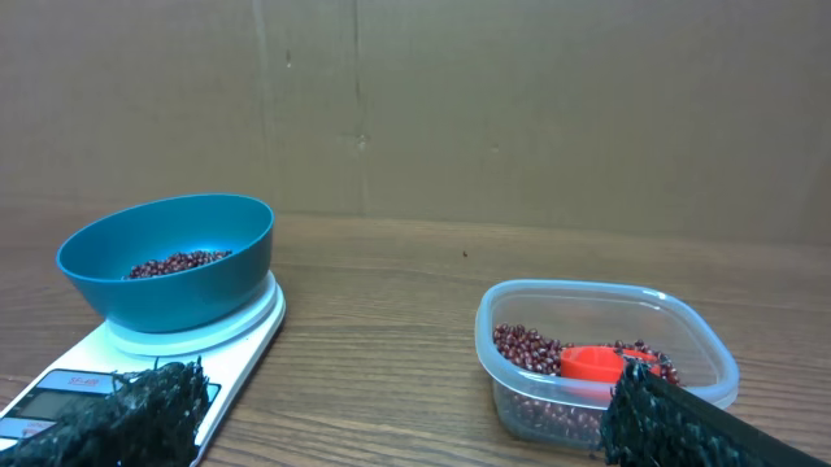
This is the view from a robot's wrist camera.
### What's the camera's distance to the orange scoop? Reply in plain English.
The z-distance from the camera to the orange scoop is 29.2 cm.

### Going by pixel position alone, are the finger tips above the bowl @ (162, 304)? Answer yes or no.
No.

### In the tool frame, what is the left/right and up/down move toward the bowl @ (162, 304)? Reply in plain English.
The in-plane displacement from the gripper axis to the bowl @ (162, 304) amounts to 18.4 cm left and 10.5 cm down.

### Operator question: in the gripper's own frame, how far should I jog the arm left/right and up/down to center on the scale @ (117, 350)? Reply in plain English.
To center the scale @ (117, 350) on the tool axis, the gripper moves 24.1 cm left and 15.9 cm down.

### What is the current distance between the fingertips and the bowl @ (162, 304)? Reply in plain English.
The distance from the fingertips to the bowl @ (162, 304) is 28.1 cm.

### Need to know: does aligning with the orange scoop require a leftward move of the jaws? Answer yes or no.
No

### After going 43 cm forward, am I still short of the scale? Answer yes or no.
No

